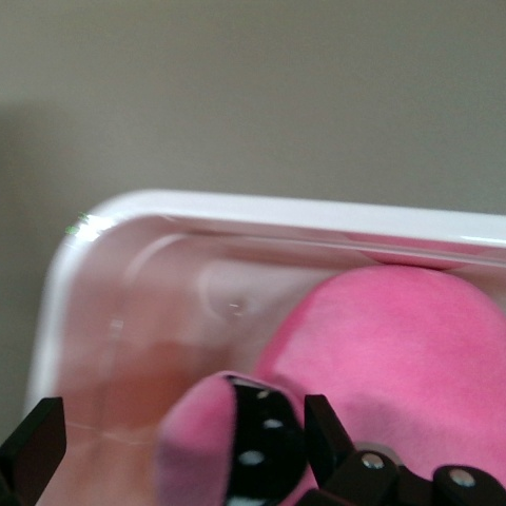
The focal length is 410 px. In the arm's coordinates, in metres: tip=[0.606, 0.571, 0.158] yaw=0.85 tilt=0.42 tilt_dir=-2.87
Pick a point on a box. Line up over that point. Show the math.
Box: pixel (171, 287)
Spot straight below the gripper: (191, 399)
Offset right in the picture ≈ -0.062 m
Offset up in the picture ≈ 0.051 m
Picture right, in the arm's axes = (cos(yaw), sin(yaw)) = (cos(0.85), sin(0.85)) = (0.660, 0.751)
Picture up, in the arm's axes = (-sin(yaw), cos(yaw)) = (-0.751, 0.660)
Move = offset right × picture right + offset up × picture up = -0.062 × (0.660, 0.751) + 0.051 × (-0.751, 0.660) = (-0.079, -0.013) m
Target = tip + move = (0.606, 0.571) + (-0.079, -0.013) = (0.527, 0.558) m
Length of the move = √((-0.079)² + (-0.013)²) = 0.080 m
Already lined up (within 0.02 m)? 0.080 ≥ 0.02, so no
